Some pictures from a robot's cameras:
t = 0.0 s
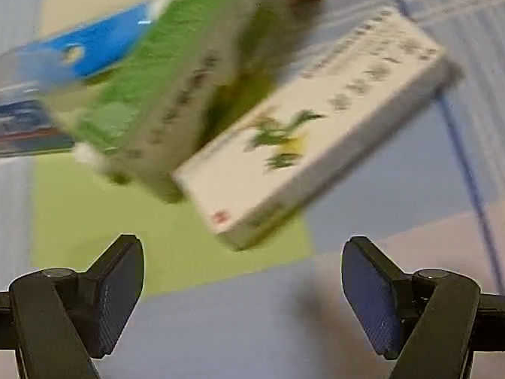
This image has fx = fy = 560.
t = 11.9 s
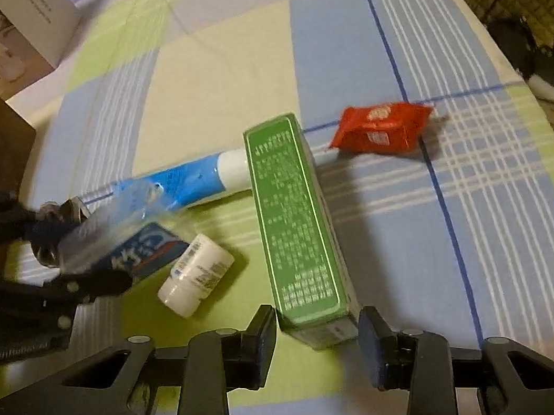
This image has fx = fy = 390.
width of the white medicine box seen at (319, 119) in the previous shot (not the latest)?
Around 4.7 cm.

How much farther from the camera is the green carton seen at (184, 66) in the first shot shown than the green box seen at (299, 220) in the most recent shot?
8.5 cm.

